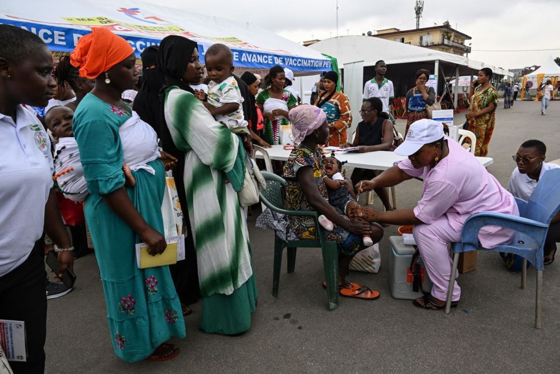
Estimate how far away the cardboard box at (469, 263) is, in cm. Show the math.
Opposite edges: (467, 251), (467, 273)
Physical span ~ 18.6 cm
Span in pixels = 273 - 251 = 22 px
Focal length ~ 360 px
Depth = focal length * physical span / span in pixels = 360 * 18.6 / 22 = 304.4 cm
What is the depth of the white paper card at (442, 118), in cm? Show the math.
Opposite edges: (431, 116), (453, 116)
Physical span ~ 34.8 cm
Span in pixels = 453 - 431 = 22 px
Depth = focal length * physical span / span in pixels = 360 * 34.8 / 22 = 569.5 cm
